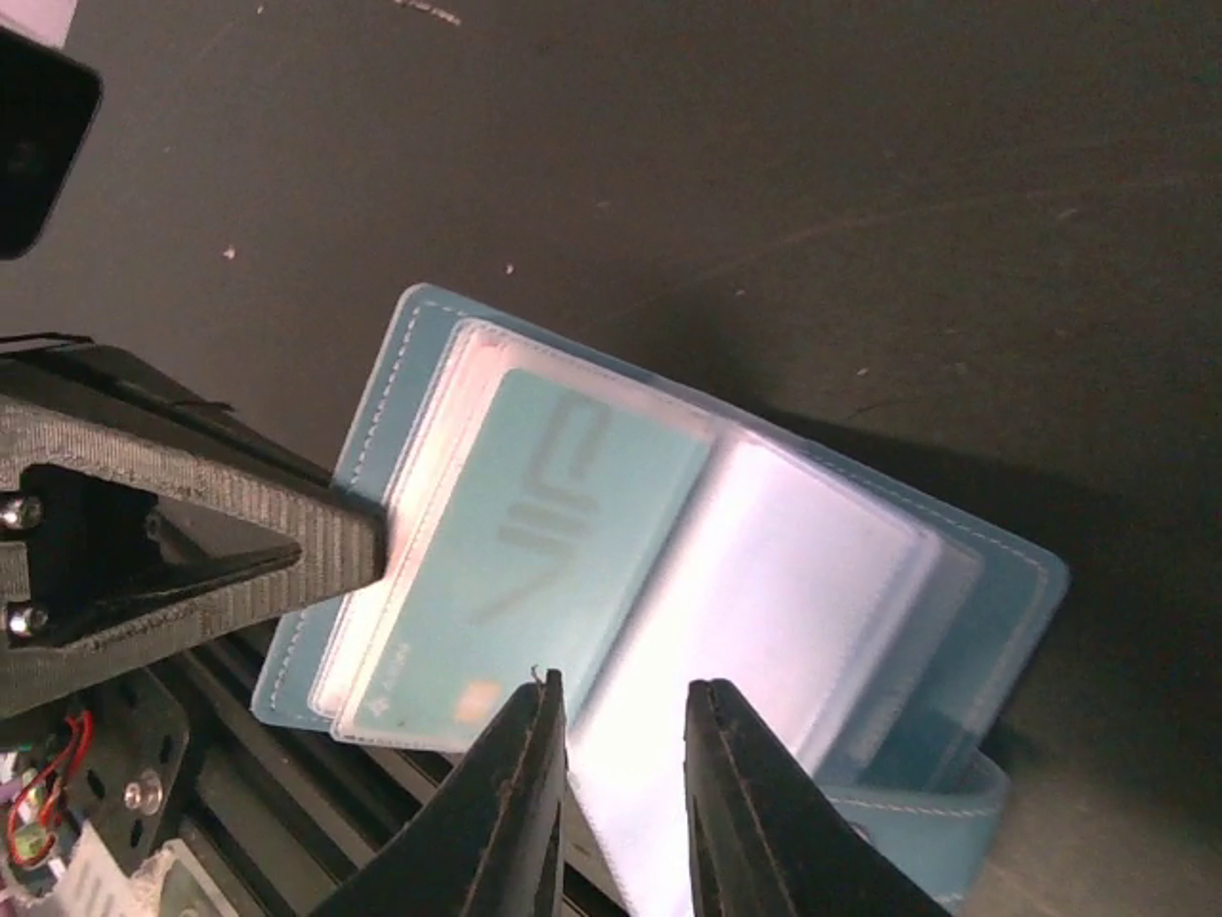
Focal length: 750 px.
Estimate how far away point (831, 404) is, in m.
0.173
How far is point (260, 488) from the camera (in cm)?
14.2
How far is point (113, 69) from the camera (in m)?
0.403
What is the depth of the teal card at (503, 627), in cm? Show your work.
Actual size ≈ 7.9 cm
Endpoints: (445, 748), (612, 404)
Apparent size = √((612 - 445)² + (748 - 404)²) = 382 px
Distance = focal length · actual size / apparent size = 750 · 7.9 / 382 = 15.5 cm
